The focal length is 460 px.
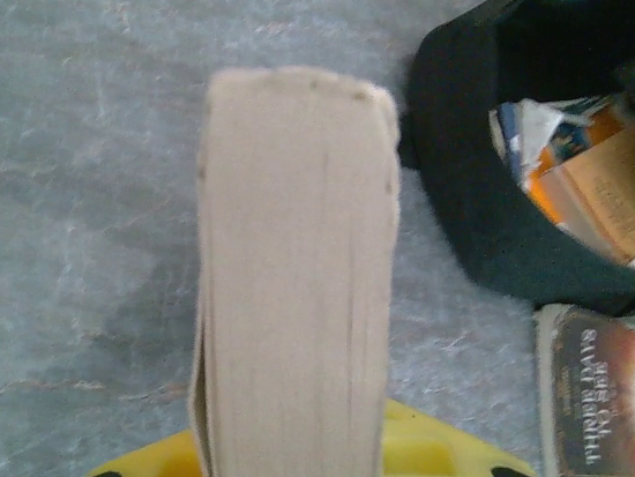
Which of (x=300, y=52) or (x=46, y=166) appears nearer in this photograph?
(x=46, y=166)

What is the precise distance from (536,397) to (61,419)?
354 millimetres

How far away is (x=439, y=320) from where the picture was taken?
0.354 meters

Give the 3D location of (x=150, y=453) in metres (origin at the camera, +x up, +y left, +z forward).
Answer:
(-0.033, 0.026, 0.067)

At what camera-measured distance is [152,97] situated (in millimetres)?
289

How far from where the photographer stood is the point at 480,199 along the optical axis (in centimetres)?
31.9

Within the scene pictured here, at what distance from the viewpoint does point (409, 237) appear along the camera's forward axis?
1.188ft

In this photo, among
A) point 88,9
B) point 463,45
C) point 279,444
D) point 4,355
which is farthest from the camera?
point 463,45

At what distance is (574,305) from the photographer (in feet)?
1.316

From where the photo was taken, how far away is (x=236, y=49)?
332 mm

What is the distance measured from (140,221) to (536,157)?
0.280m

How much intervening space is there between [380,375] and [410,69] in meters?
0.417

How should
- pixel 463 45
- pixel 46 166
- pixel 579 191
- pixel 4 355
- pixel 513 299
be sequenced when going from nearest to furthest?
1. pixel 4 355
2. pixel 46 166
3. pixel 463 45
4. pixel 579 191
5. pixel 513 299

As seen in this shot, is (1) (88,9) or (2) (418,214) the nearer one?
(1) (88,9)

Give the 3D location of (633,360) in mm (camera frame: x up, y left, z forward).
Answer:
(-117, -301, 437)

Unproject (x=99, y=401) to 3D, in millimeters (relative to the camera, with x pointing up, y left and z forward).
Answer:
(-84, 112, 227)

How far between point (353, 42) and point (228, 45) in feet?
0.392

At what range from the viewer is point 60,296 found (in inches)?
9.14

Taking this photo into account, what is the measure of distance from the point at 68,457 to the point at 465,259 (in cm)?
30.0

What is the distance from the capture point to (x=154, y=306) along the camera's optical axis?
0.832 feet

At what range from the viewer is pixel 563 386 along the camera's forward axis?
0.385m

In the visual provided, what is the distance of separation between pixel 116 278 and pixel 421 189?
24.9cm

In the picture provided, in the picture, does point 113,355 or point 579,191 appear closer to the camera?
point 113,355
